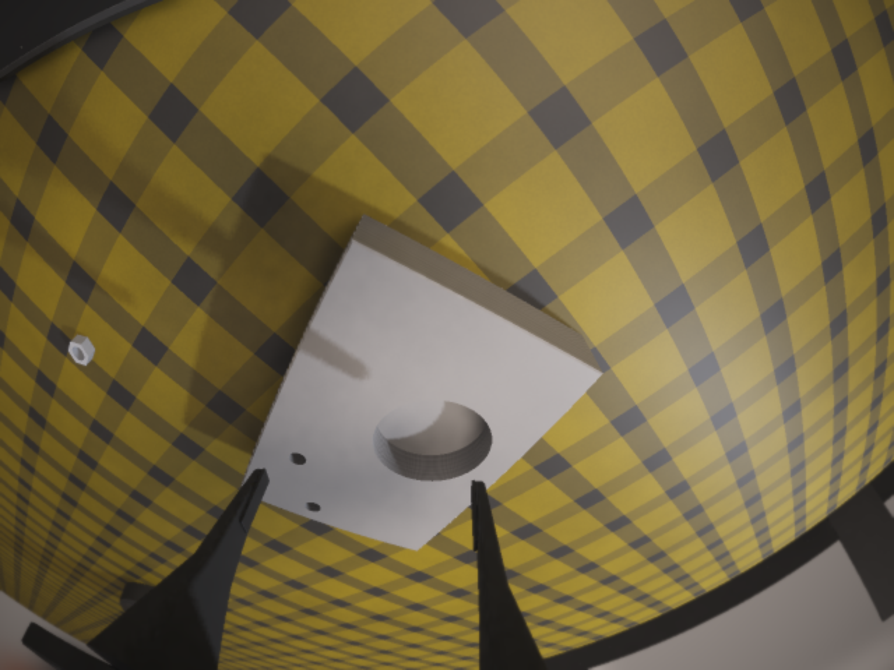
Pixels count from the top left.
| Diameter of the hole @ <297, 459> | 0.6 centimeters |
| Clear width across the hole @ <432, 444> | 3.5 centimeters |
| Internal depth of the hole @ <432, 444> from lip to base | 1.1 centimeters |
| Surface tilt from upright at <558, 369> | 90° |
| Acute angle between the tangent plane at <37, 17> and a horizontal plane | 0° |
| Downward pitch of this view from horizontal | 57° |
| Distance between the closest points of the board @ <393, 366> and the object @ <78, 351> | 7.3 centimeters |
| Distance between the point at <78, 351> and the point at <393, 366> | 12.6 centimeters |
